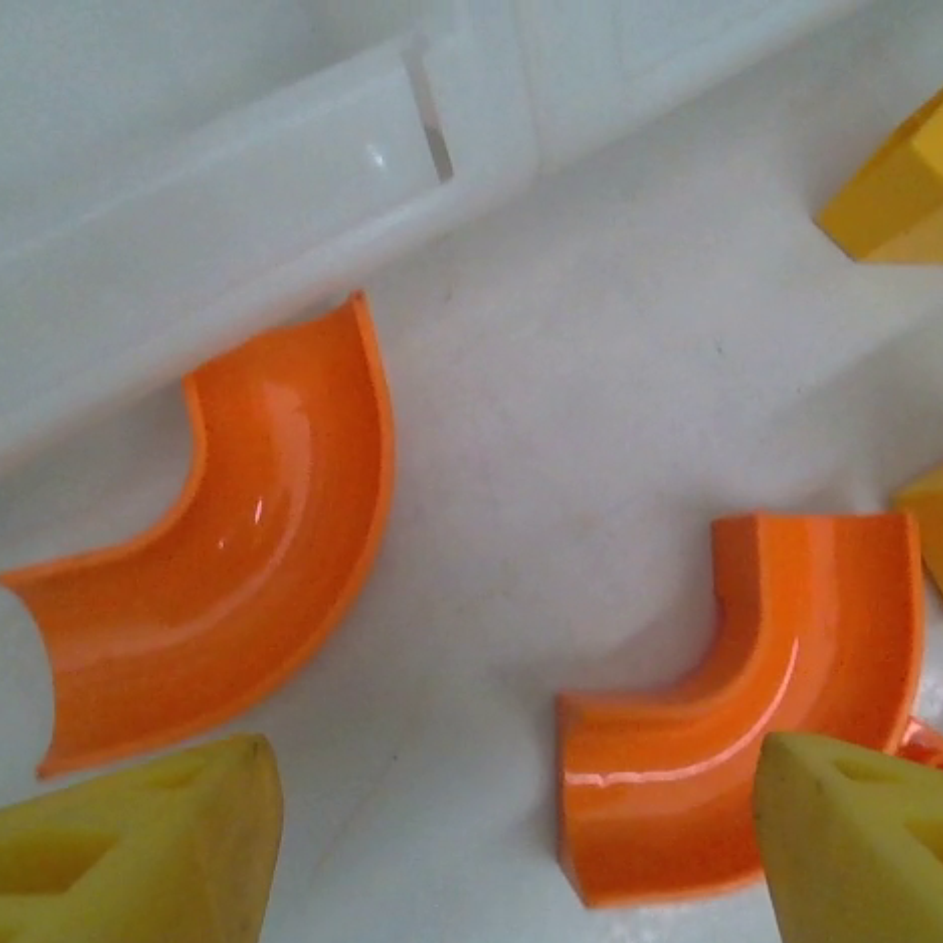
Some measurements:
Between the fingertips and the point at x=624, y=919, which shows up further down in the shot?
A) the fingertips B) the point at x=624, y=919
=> B
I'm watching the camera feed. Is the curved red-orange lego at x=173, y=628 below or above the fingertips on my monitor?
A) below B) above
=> B
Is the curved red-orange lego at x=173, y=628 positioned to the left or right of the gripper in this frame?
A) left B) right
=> A
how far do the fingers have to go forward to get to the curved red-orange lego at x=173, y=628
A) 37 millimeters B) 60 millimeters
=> A
